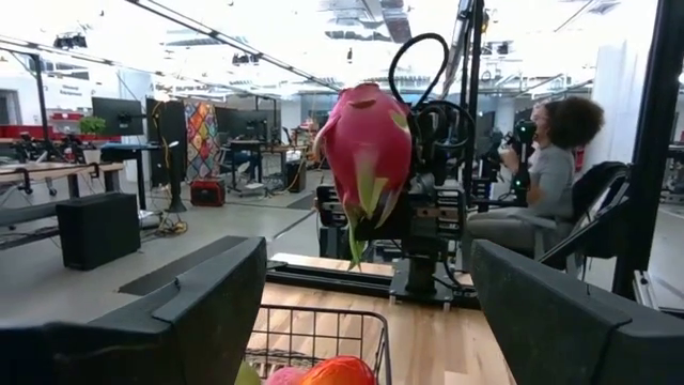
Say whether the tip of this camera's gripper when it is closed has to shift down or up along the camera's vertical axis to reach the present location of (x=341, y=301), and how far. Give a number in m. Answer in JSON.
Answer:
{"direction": "down", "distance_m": 0.194}

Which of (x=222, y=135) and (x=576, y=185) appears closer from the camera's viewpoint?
(x=576, y=185)

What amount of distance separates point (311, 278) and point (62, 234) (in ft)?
10.16

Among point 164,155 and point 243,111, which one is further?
point 243,111

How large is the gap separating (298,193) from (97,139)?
293.9 cm

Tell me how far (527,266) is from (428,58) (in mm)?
5473

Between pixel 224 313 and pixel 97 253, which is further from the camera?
pixel 97 253

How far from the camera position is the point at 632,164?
1.905 feet

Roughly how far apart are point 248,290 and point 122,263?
353.7 cm

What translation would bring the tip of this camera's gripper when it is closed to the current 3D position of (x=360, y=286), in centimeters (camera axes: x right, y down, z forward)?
(2.5, 17.5, 63.4)

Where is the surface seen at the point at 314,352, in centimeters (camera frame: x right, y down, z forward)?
(-4.6, 24.3, 53.5)

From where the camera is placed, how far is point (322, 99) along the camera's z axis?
566.0 cm

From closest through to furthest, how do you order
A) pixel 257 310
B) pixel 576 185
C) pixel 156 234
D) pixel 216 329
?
pixel 216 329 → pixel 257 310 → pixel 576 185 → pixel 156 234

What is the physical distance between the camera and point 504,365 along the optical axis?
20.25 inches

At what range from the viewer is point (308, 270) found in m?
0.82

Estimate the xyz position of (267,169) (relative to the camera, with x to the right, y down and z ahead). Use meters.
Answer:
(-1.334, -0.450, 6.042)

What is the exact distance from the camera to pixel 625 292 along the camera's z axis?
60.2 centimetres

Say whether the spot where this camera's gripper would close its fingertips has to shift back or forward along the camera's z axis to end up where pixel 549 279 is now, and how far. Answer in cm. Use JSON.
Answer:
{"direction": "back", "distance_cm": 3.3}

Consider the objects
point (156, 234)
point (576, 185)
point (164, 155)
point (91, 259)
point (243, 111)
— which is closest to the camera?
point (576, 185)

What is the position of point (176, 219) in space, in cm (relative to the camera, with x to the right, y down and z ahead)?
(-198.5, 28.9, 409.0)

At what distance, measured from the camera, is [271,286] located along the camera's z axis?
2.484 feet

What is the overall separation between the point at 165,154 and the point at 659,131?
181.26 inches

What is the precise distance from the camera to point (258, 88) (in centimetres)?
562.2

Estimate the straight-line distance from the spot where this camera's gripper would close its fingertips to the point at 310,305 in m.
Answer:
0.61

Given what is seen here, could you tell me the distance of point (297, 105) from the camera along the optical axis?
576.3cm

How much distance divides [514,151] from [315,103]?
169.06 inches

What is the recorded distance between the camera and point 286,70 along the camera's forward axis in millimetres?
5492
